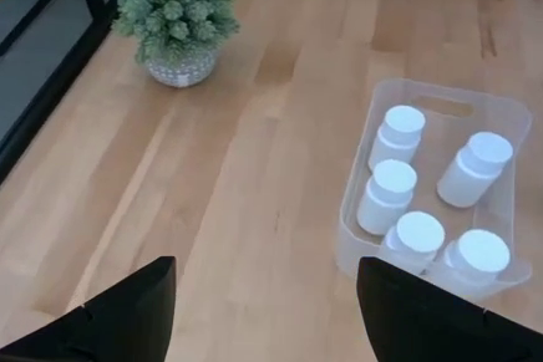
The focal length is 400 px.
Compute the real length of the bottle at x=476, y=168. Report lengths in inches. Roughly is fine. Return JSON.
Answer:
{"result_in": 3}
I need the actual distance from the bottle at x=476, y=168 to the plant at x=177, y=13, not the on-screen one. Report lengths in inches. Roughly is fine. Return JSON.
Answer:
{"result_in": 14}
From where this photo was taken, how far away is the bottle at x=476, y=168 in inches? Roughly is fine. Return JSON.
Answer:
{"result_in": 15}
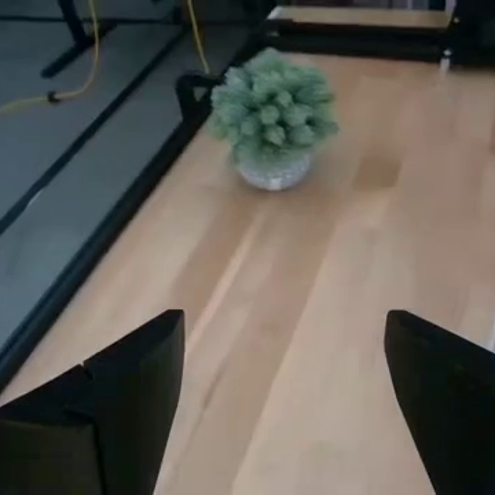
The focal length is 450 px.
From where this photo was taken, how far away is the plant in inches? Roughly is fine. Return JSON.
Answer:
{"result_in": 19}
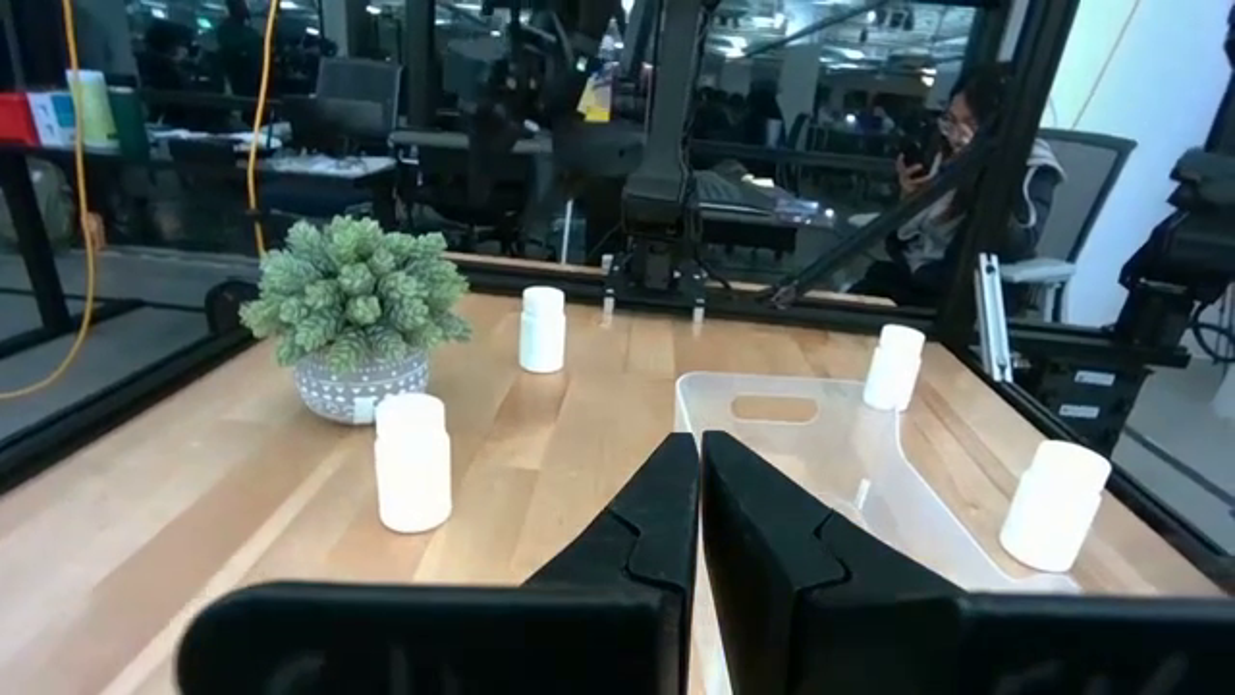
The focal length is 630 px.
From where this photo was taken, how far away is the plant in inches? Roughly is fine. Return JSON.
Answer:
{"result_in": 16}
